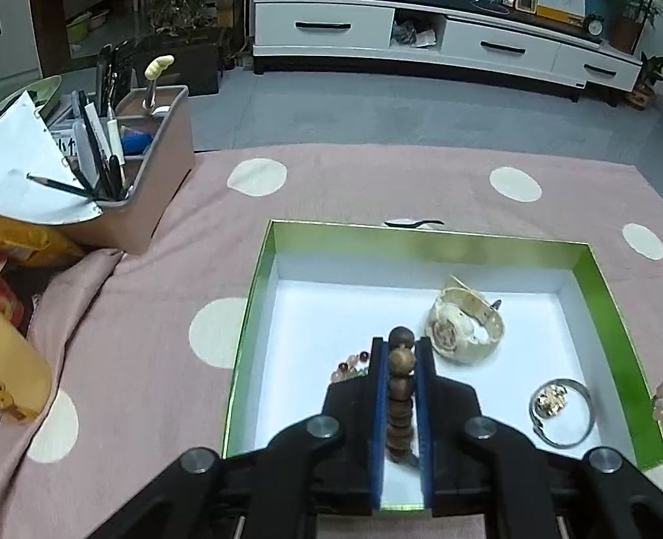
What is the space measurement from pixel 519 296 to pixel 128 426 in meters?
0.360

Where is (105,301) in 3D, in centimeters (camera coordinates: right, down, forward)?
(-21.6, 3.3, 34.0)

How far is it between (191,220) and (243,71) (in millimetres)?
1576

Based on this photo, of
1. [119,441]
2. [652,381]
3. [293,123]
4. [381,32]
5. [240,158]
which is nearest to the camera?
[119,441]

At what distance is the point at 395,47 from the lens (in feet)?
5.200

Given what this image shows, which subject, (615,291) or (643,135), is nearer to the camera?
(615,291)

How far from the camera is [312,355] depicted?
0.314 m

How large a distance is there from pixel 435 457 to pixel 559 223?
0.447m

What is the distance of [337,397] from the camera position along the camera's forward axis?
0.095 meters

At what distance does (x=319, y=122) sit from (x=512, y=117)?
33.32 inches

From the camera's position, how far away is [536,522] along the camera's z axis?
5.0 centimetres

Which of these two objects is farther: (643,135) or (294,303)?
(643,135)

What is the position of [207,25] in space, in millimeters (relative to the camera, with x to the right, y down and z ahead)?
(-606, -1070, 1529)

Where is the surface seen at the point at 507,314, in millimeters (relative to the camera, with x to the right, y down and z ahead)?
(158, 43, 340)

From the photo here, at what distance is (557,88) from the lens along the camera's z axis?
1.718 m

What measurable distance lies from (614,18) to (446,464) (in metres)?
2.605

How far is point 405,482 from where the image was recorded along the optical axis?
24.7 cm

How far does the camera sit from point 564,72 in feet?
5.281

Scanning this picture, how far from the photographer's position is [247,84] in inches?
63.30

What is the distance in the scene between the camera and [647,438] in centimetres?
19.6

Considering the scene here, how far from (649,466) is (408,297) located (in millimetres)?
242

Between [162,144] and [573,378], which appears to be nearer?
[573,378]

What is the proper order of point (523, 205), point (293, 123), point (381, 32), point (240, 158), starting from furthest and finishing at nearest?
point (381, 32) → point (293, 123) → point (240, 158) → point (523, 205)
